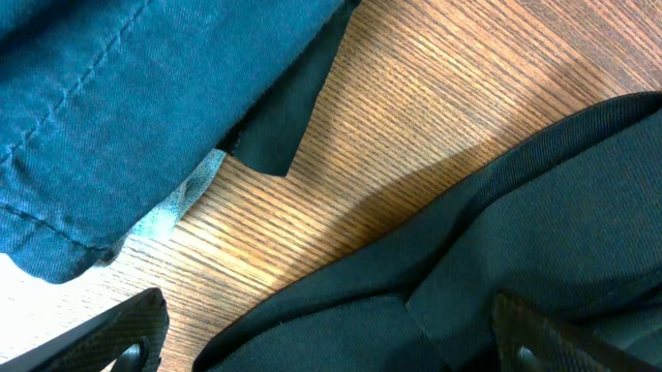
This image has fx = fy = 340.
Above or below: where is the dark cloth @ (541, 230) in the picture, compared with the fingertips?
The dark cloth @ (541, 230) appears above the fingertips in the picture.

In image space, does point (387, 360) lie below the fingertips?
Yep.

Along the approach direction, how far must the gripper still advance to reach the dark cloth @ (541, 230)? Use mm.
It's 38mm.

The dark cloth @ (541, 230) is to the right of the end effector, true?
yep

